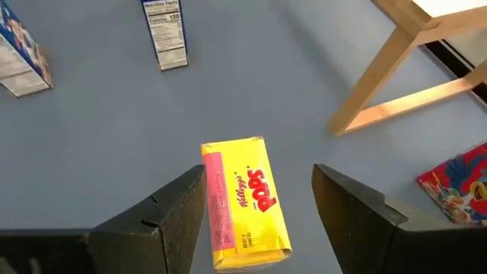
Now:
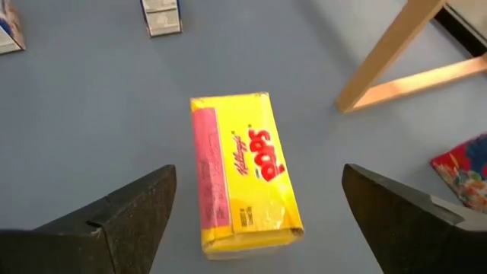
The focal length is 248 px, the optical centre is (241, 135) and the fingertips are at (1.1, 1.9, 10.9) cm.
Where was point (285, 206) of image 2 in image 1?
[277, 231]
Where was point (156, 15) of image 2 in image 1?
[166, 53]
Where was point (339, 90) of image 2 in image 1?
[332, 114]
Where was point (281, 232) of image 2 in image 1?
[274, 252]
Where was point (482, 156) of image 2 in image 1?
[459, 174]
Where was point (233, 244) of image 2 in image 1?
[238, 262]
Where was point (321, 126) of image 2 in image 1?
[315, 148]
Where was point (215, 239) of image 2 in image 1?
[223, 258]
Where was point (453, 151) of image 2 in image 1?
[435, 169]
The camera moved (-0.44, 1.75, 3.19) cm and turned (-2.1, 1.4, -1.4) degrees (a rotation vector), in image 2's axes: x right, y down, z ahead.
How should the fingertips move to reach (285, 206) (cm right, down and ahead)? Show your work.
Same point in image 1: (277, 231)
Lens distortion: small
With the camera's turn undone = (277, 231) rotated by (2.1, -1.4, 1.4) degrees = (268, 221)
Parallax in x = 268 - 285 = -17 px
Pixels from centre = 268 - 241 = 27 px
Depth = (focal length * move right - pixels from centre * move ahead) / parallax = (248 * (-0.44) - 27 * 3.19) / (-17) = (-109.12 - 86.13) / (-17) = -195.25 / (-17) = 11.5 cm
Right of the camera = (x - centre x) * depth / focal length = (285 - 241) * 11.5 / 248 = 2.0 cm
Down from the camera = (y - centre y) * depth / focal length = (206 - 135) * 11.5 / 248 = 3.3 cm
Offset = (right, down, depth) - fingertips = (2.0, 3.3, 11.5) - (1.1, 1.9, 10.9) = (0.9, 1.4, 0.6) cm
Between the fingers? maybe
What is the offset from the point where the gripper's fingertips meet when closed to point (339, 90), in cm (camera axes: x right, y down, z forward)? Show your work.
Same point in image 1: (332, 114)
Lens distortion: small, but the parallax is too slight for a reliable depth
Estimated depth ~ 30.0 cm
Right of the camera ~ 12.0 cm
Down from the camera ~ -5.5 cm
Offset = (right, down, depth) - fingertips = (12.0, -5.5, 30.0) - (1.1, 1.9, 10.9) = (10.9, -7.4, 19.1) cm
Between the fingers? no
